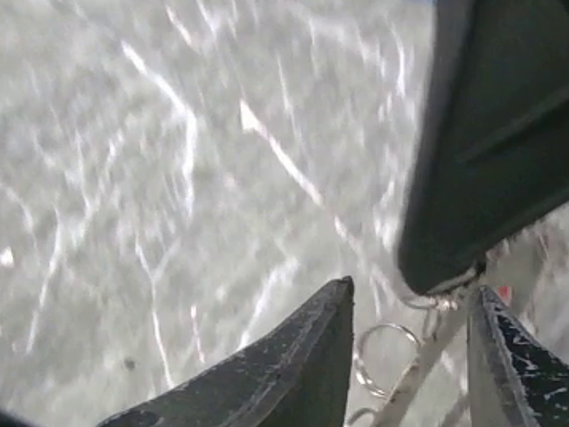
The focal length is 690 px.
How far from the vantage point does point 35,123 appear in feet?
1.747

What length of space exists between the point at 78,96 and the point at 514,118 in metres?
0.420

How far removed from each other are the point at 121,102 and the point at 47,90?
0.202ft

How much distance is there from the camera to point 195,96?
0.507 m

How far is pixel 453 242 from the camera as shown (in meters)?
0.177

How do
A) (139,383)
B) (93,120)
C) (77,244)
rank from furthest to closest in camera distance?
(93,120)
(77,244)
(139,383)

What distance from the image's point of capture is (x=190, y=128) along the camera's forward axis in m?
0.496

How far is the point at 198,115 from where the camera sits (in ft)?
1.636

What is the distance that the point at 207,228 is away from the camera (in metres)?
0.459

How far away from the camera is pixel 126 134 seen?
0.507 metres

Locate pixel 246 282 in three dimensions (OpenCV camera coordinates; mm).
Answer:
(-21, 42, 435)

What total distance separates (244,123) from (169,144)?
0.052 m

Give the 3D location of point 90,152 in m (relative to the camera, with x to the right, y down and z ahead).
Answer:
(-0.128, -0.042, 0.509)

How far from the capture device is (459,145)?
17.2 centimetres

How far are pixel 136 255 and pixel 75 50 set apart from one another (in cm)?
18.3

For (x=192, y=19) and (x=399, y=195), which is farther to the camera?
(x=192, y=19)

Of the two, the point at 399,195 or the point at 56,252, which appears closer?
the point at 399,195

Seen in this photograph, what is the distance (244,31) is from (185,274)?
18.9 centimetres

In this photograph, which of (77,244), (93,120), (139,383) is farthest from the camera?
(93,120)

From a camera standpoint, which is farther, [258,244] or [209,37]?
[209,37]

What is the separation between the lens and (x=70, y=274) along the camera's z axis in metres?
0.472

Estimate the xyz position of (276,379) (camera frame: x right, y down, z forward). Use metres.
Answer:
(-0.001, 0.022, 0.092)

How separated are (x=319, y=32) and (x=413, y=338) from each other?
0.775 feet
